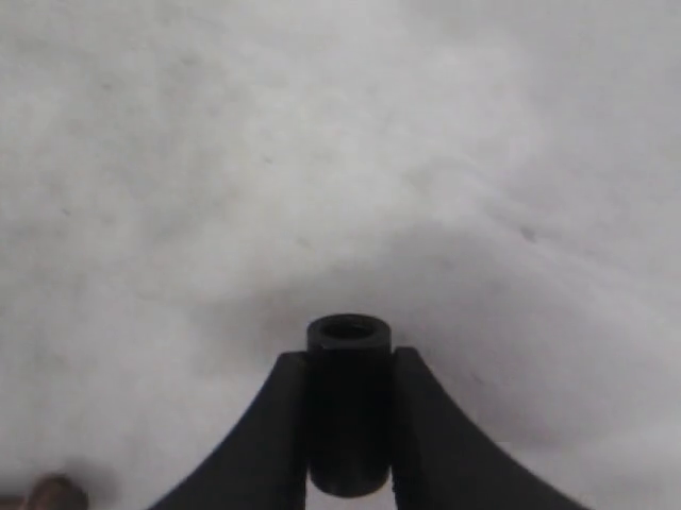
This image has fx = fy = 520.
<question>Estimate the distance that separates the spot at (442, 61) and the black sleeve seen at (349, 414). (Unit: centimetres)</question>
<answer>8.1 centimetres</answer>
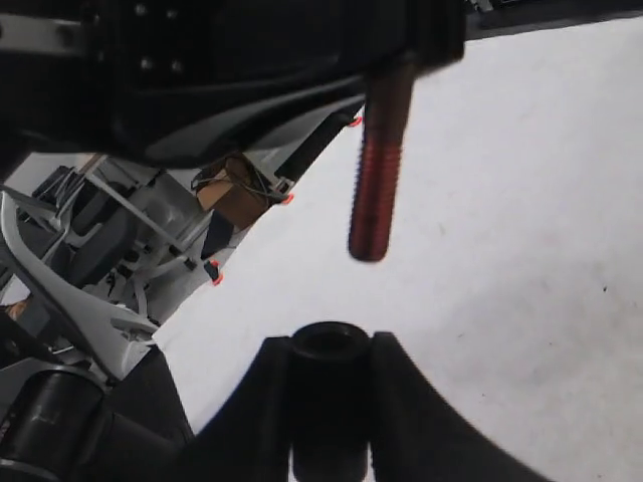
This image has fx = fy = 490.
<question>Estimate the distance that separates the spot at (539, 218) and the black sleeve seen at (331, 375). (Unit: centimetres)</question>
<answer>34.8 centimetres</answer>
